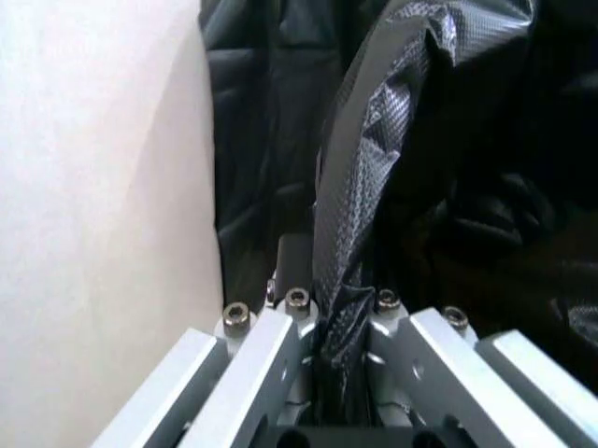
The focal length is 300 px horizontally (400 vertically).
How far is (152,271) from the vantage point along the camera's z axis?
359 mm

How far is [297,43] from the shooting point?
1.090ft

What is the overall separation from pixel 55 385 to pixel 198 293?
0.565ft

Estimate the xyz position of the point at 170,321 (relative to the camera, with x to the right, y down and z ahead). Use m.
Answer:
(-0.162, 0.092, 0.384)

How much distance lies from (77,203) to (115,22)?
5.49 inches

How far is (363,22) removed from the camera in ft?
1.102

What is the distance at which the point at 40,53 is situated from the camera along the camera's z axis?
25.5 cm

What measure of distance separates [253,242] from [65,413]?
0.273 meters

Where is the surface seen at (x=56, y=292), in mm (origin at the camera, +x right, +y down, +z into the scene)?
(-257, 53, 318)

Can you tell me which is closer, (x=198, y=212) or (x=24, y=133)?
(x=24, y=133)

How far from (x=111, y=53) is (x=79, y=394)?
0.974 feet

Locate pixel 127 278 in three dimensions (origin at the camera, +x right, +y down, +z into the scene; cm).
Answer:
(-19.8, 4.6, 34.9)

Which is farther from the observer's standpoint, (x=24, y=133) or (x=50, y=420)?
(x=50, y=420)

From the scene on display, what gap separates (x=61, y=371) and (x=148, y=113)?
24.5cm

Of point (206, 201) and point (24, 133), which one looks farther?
point (206, 201)

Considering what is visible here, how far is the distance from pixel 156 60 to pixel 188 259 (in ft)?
0.566

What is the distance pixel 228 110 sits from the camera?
28.5 cm

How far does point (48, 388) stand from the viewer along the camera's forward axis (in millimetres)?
339

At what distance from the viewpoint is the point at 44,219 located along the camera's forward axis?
0.294 metres

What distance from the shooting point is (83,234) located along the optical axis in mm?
316

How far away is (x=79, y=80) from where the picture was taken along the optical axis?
272 millimetres
